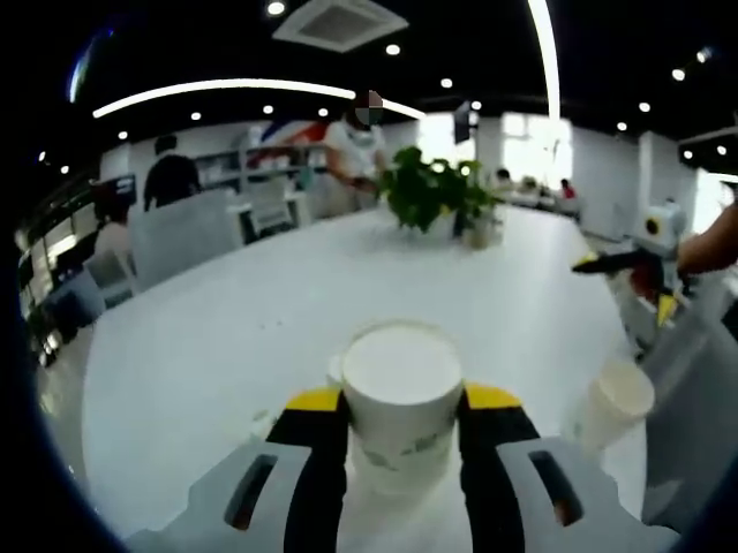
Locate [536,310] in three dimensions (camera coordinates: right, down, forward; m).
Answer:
(0.279, 0.053, 0.425)

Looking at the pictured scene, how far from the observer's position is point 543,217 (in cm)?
141.8

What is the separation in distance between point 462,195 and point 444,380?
0.70 meters

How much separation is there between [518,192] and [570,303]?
3772 mm

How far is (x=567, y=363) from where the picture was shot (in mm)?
290

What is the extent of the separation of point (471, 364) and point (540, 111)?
5903 millimetres

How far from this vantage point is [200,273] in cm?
63.0

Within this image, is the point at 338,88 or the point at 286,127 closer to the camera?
the point at 338,88

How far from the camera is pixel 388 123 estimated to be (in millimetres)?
5698

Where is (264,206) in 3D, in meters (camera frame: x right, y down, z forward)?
(-1.478, -0.870, 2.416)

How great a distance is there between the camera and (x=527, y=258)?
68.5cm

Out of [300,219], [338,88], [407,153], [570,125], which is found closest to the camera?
[407,153]

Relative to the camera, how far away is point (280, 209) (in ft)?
8.41

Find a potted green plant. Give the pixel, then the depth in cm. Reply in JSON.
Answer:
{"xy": [429, 190], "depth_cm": 64.0}

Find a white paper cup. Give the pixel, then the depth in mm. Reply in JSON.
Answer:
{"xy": [401, 371], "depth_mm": 93}

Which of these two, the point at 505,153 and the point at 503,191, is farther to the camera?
the point at 505,153

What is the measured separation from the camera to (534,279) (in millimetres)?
552

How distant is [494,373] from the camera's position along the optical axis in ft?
0.96

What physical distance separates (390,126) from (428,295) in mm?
6760
